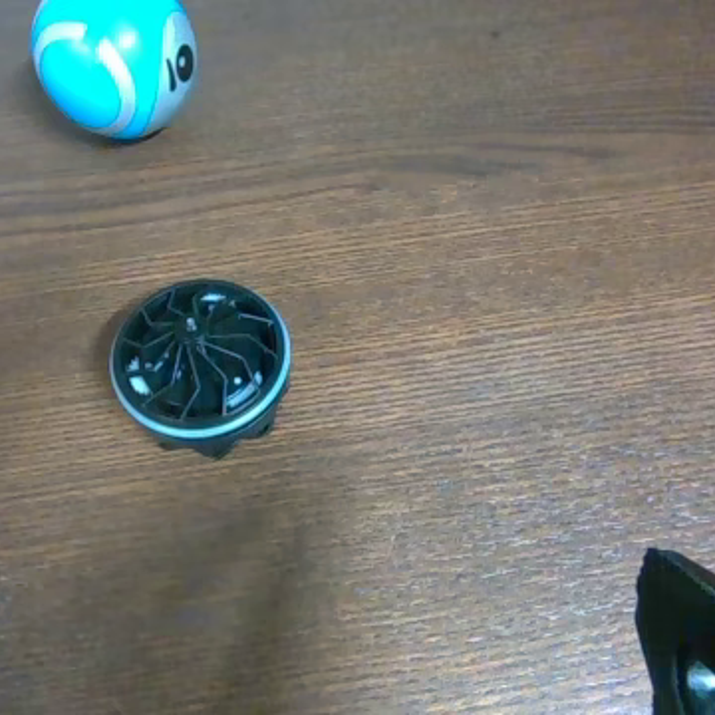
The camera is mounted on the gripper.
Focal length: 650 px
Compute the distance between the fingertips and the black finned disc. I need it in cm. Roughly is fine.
10 cm
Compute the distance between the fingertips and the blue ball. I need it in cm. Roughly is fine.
20 cm
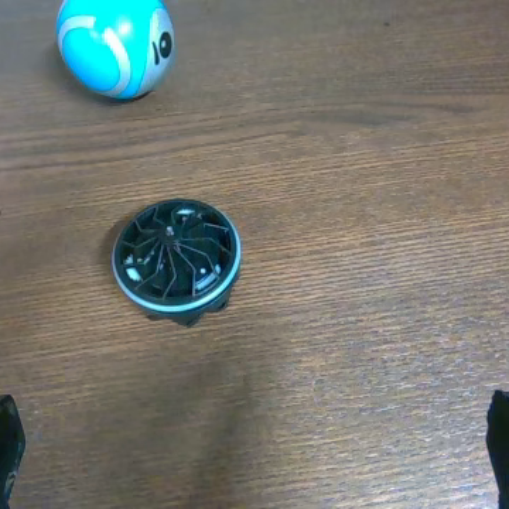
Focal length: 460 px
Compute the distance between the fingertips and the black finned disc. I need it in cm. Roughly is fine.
10 cm
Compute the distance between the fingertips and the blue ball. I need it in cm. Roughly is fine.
20 cm
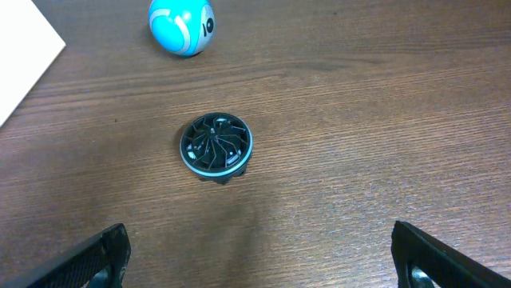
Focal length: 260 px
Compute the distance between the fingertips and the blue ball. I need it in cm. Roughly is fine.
20 cm
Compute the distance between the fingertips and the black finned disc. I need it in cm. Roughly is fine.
10 cm
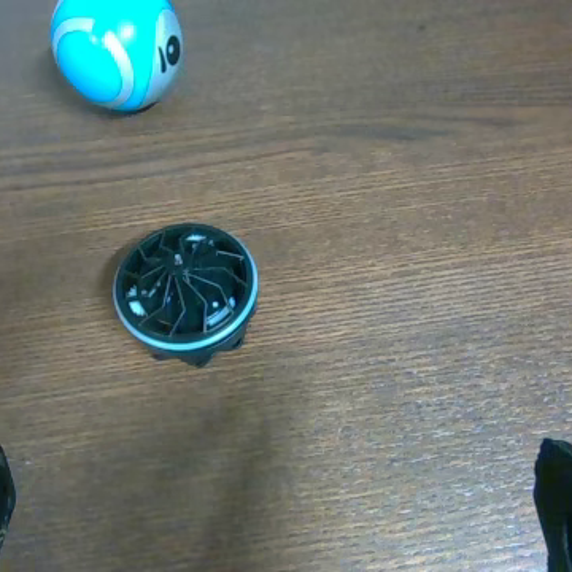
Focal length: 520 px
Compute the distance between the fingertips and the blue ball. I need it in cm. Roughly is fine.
20 cm
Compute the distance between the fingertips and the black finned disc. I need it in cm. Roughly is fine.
10 cm
